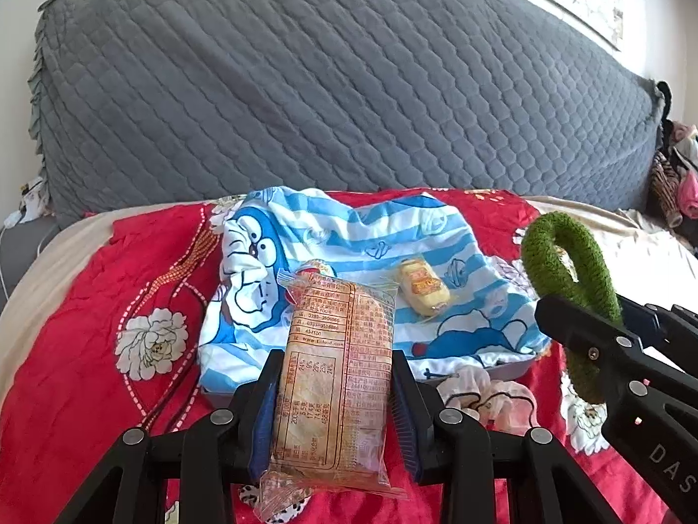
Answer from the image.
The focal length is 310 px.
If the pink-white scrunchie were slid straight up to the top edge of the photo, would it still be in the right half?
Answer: yes
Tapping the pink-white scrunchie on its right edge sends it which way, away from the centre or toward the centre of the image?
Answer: toward the centre
